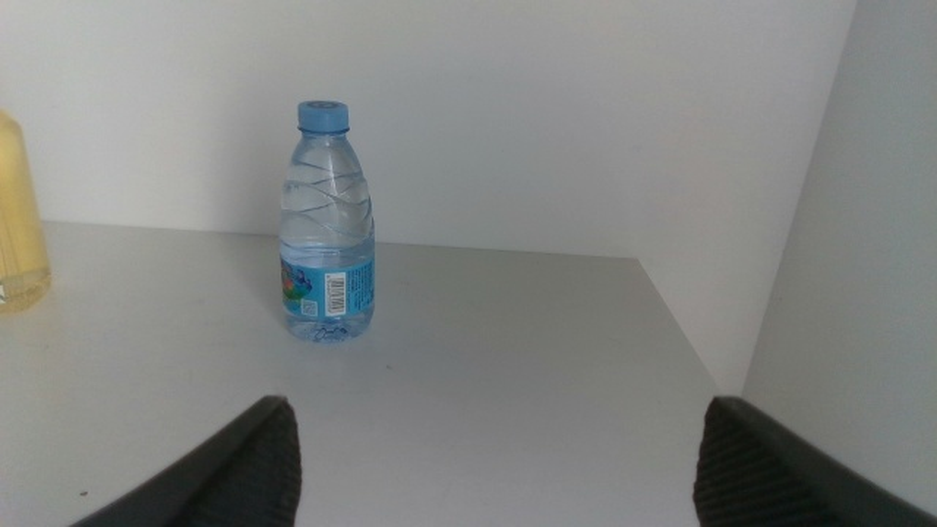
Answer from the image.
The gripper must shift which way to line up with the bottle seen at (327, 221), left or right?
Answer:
For the bottle seen at (327, 221), it's left.
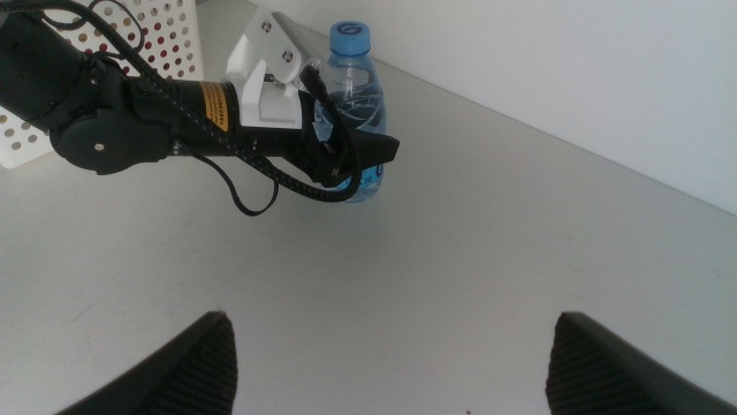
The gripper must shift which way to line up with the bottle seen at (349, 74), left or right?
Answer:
For the bottle seen at (349, 74), it's left.
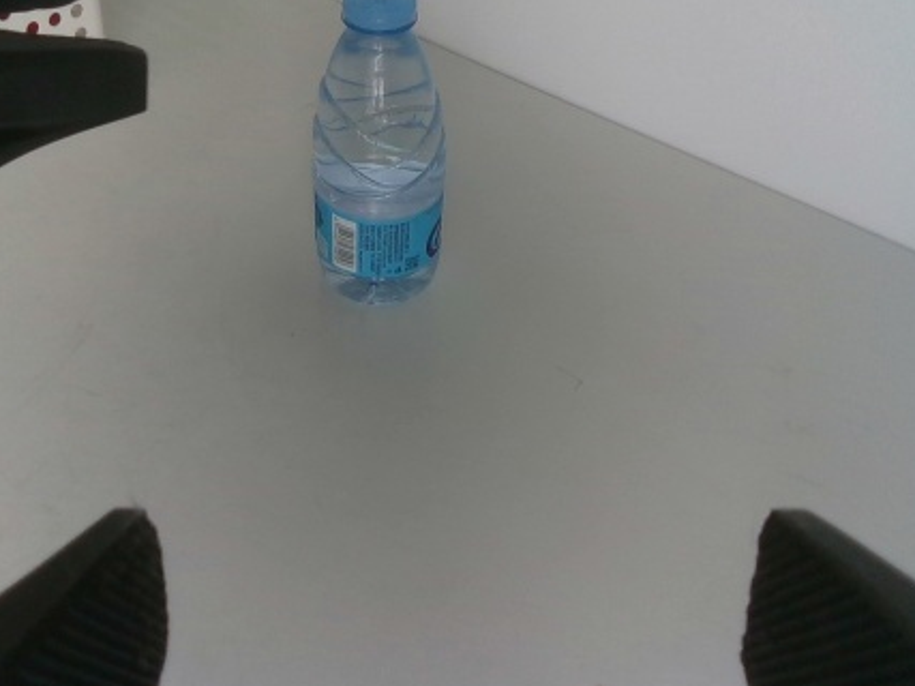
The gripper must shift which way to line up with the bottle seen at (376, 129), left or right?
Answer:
For the bottle seen at (376, 129), it's left.
